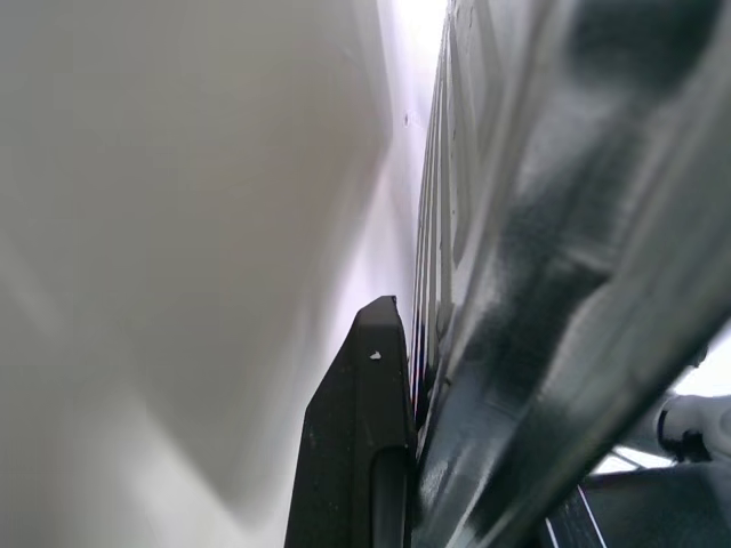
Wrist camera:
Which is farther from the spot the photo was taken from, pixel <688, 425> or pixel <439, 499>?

Pixel <688, 425>.

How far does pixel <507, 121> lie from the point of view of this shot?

Roughly 6.1 cm.

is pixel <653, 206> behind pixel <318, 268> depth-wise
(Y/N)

N.

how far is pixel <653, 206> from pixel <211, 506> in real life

Roughly 9.5 cm.

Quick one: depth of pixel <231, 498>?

Roughly 9.8 cm.

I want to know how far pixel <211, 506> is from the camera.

Roughly 9.3 cm.

